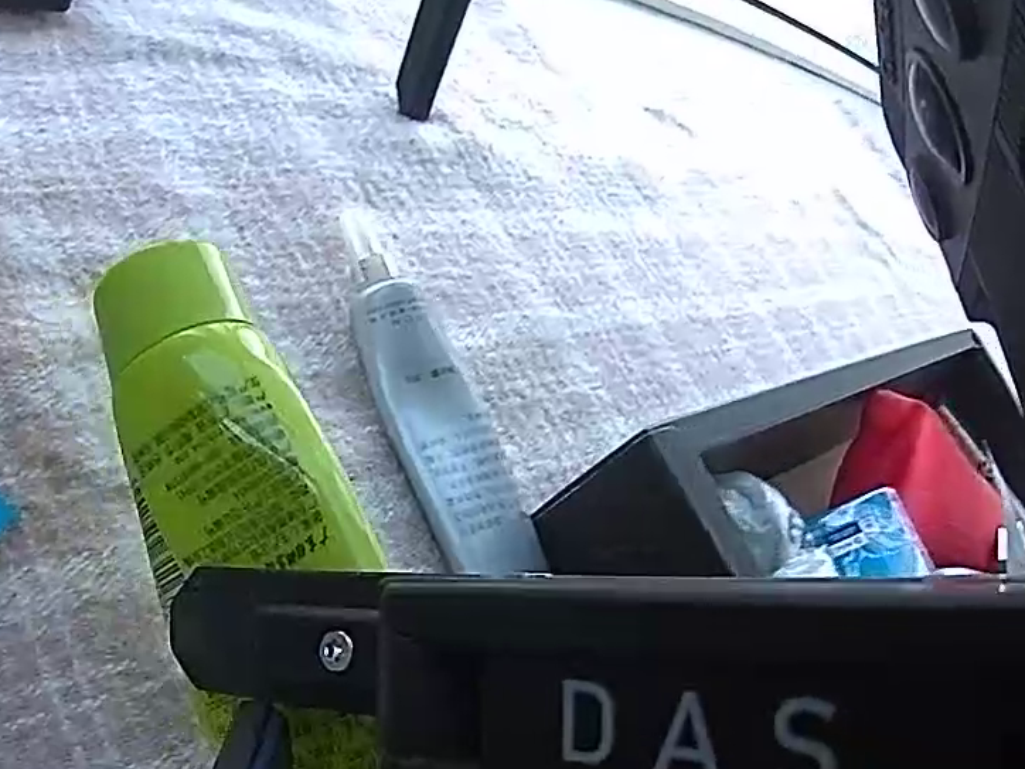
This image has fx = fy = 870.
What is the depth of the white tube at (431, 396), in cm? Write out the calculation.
Real size: about 2.3 cm
Edges: (381, 420), (467, 381)
Size in pixels = sqrt((467 - 381)^2 + (420 - 381)^2) = 94 px
Depth = focal length * real size / size in pixels = 870 * 2.3 / 94 = 21.3 cm
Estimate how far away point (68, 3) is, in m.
0.20
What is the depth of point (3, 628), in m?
0.14
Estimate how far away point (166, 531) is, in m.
0.13
